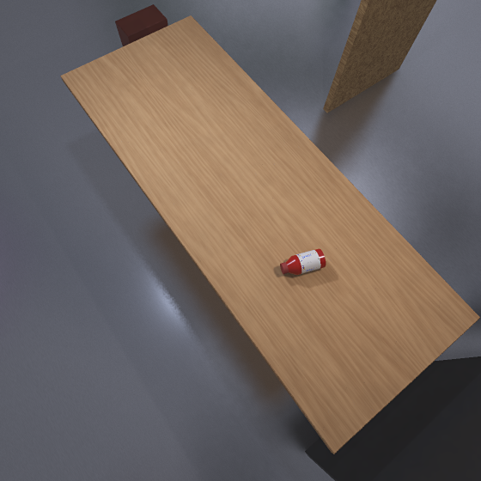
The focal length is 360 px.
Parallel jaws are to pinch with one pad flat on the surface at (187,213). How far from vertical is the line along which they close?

0 deg

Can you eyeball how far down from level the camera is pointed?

68 deg

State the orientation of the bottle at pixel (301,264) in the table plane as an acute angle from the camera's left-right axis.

16 deg

